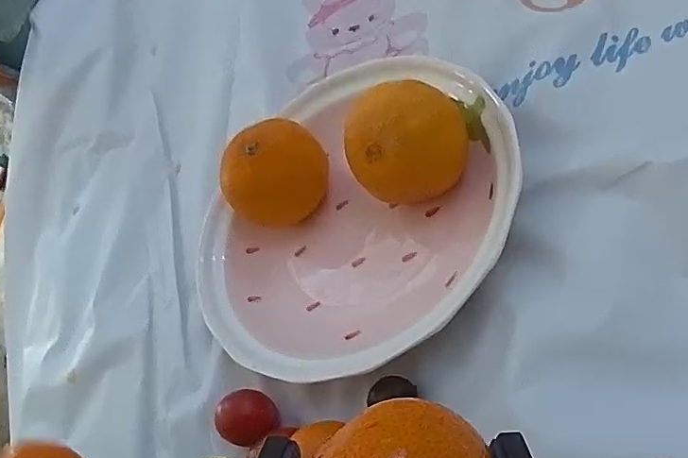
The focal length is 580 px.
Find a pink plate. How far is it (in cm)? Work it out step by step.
Location: (335, 295)
Endpoints: (245, 366), (477, 78)
Apparent size = sqrt((477 - 245)^2 + (366 - 78)^2) = 370 px
True size: about 19.2 cm
Distance = focal length * true size / apparent size = 580 * 19.2 / 370 = 30.1 cm
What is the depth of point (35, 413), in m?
0.38
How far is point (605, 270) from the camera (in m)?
0.23
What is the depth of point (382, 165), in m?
0.27
